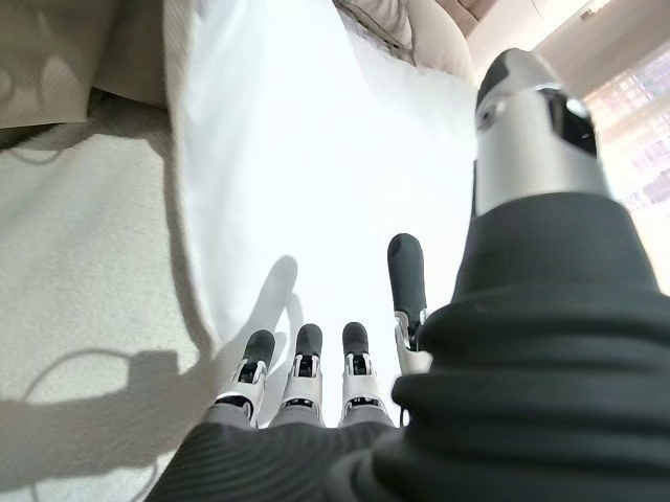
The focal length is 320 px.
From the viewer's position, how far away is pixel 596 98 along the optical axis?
1962 mm

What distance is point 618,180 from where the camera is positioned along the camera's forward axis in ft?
6.51

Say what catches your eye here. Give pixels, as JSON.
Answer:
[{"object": "duvet", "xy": [314, 157]}]

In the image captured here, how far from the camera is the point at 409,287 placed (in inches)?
5.77
